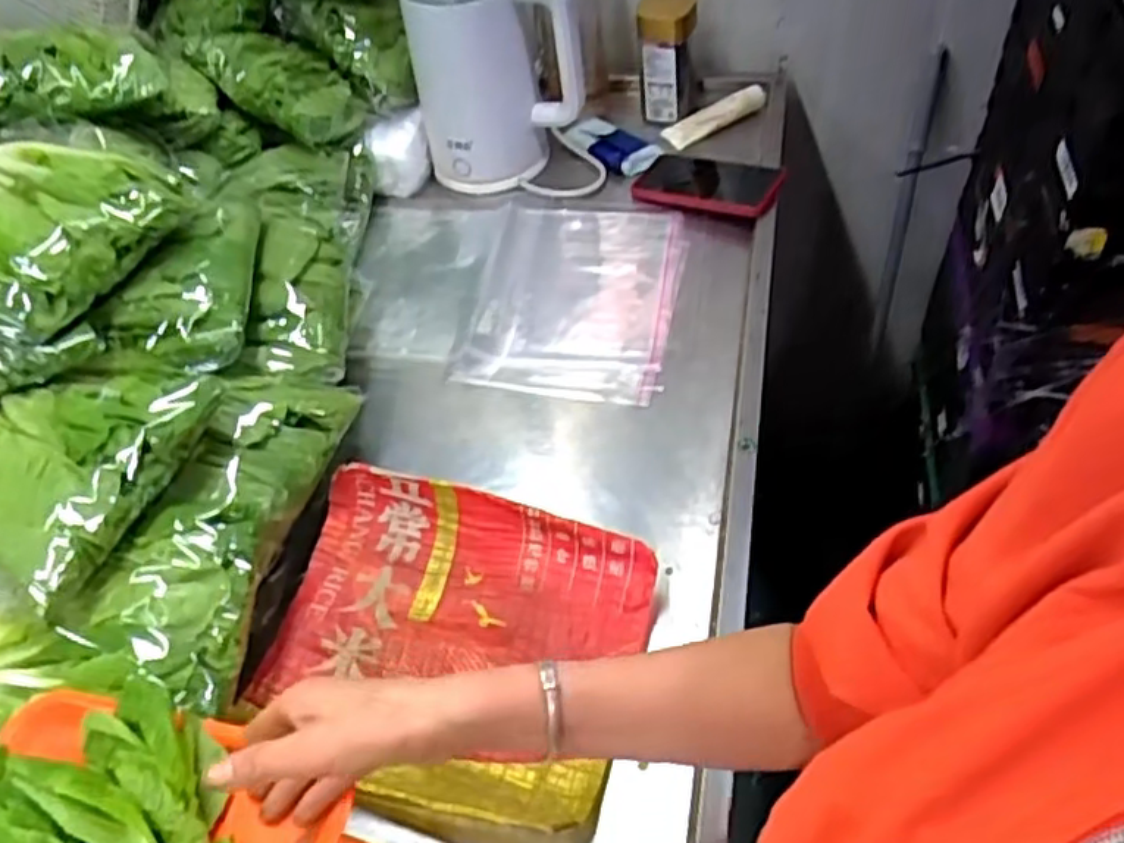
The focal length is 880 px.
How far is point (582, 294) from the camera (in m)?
0.915
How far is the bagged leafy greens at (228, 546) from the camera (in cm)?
67.3
